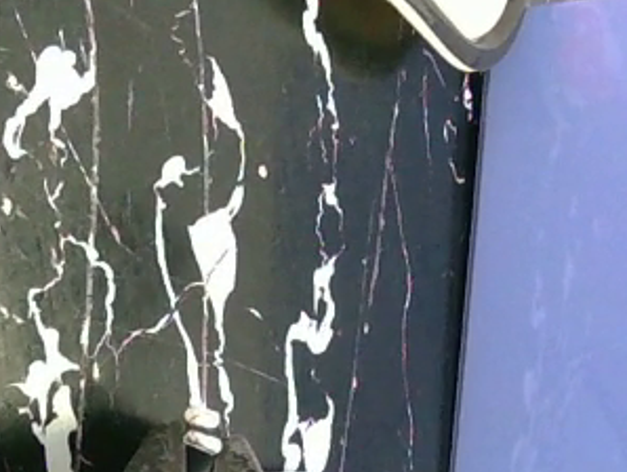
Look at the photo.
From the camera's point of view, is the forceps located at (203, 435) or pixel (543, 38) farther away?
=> It would be pixel (543, 38).
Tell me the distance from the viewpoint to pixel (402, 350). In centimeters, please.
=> That's 23.6 cm.
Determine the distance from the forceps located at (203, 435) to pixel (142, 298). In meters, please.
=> Roughly 0.032 m in a straight line.
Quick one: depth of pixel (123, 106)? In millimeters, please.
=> The depth is 140 mm.
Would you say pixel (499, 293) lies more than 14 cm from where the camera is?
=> yep
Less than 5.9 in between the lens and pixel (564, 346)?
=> nope
